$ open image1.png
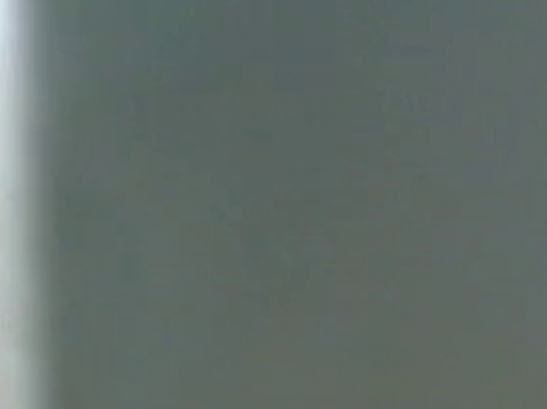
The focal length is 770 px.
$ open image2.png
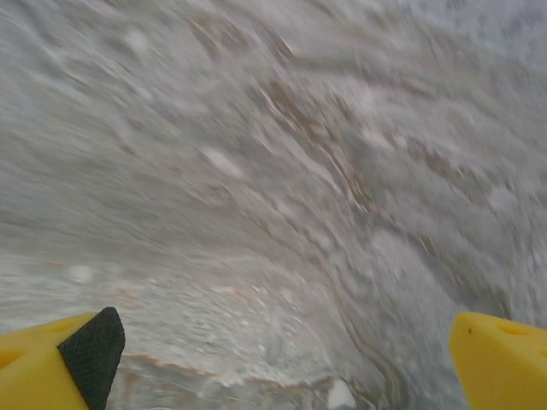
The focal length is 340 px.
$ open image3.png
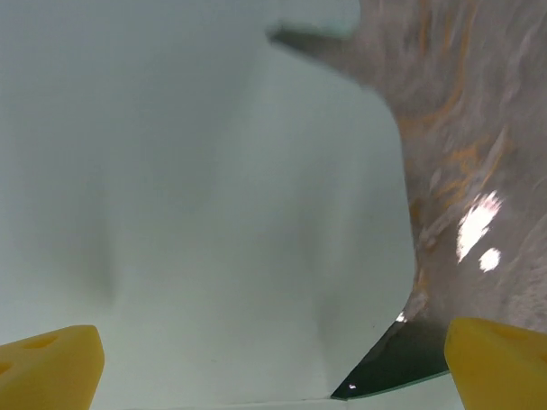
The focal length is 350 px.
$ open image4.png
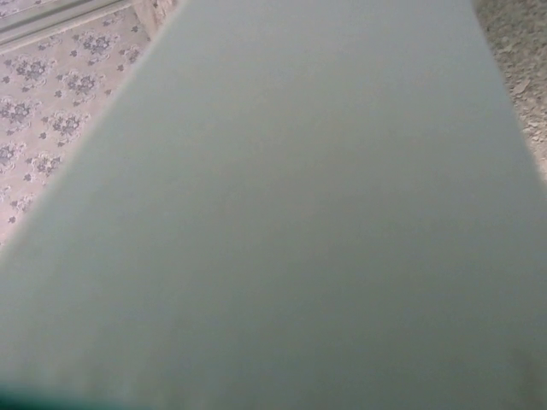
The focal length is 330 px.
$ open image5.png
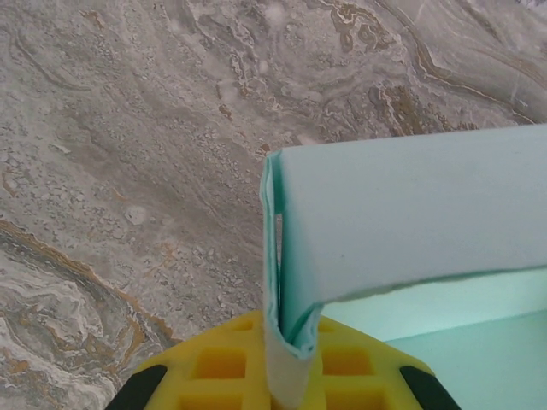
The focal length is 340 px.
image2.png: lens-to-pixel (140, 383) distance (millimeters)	179
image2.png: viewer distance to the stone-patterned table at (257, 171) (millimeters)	253
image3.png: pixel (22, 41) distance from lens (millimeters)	120
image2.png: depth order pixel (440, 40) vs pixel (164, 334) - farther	pixel (440, 40)
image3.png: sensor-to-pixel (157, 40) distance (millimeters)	113
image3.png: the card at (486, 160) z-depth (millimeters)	107
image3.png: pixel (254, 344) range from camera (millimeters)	131
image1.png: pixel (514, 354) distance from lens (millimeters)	55
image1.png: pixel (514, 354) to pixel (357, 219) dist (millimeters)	16
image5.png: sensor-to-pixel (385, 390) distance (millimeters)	55
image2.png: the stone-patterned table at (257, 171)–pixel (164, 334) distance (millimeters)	128
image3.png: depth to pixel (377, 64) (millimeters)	106
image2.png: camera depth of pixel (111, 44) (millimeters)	238
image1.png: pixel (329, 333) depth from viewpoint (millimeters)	51
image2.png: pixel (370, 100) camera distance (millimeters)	334
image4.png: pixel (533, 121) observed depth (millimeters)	110
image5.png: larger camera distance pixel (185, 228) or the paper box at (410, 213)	pixel (185, 228)
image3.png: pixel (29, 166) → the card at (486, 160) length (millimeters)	158
